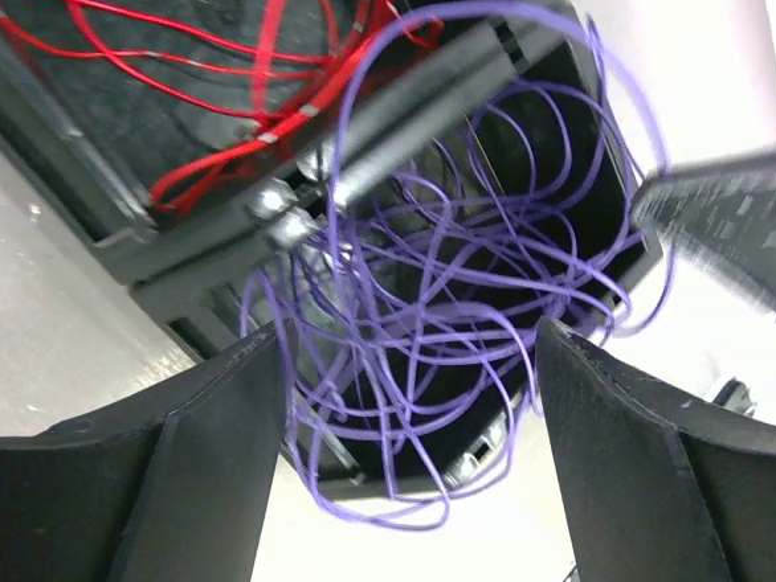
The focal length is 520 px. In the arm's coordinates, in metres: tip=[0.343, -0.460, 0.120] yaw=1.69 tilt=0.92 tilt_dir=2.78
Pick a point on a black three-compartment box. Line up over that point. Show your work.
Black three-compartment box: at (92, 135)
Going straight down, the gripper lands at: (310, 295)
Gap right in the image ≈ -0.078 m
Gap up in the image ≈ 0.059 m
Image right, in the arm's axes = (cos(yaw), sin(yaw)) = (cos(1.69), sin(1.69)) = (-0.119, 0.993)
Image up, in the arm's axes = (-sin(yaw), cos(yaw)) = (-0.993, -0.119)
Move = gap right × image right + gap up × image up = -0.078 × (-0.119, 0.993) + 0.059 × (-0.993, -0.119) = (-0.049, -0.084) m
New position = tip + move = (0.343, -0.460) + (-0.049, -0.084) = (0.294, -0.544) m
Distance to move = √((-0.049)² + (-0.084)²) = 0.097 m
Lined up before moving (within 0.02 m)? 0.097 ≥ 0.02, so no
